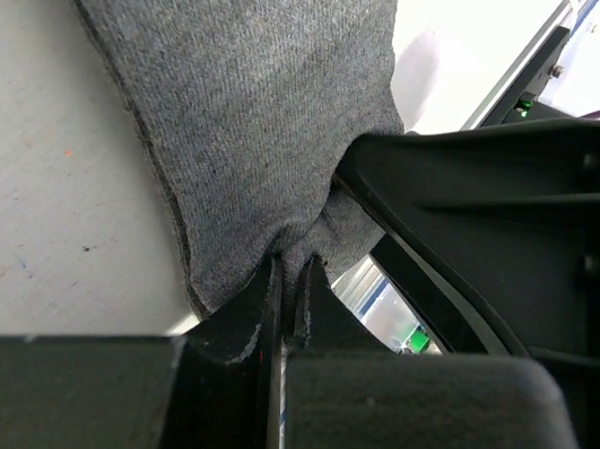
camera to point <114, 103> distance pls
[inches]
3.0in
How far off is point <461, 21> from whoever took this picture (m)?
0.180m
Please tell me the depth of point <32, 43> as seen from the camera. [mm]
61mm
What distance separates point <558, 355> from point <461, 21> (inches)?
5.6in
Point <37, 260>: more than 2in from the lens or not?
yes
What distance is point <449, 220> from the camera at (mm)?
124mm
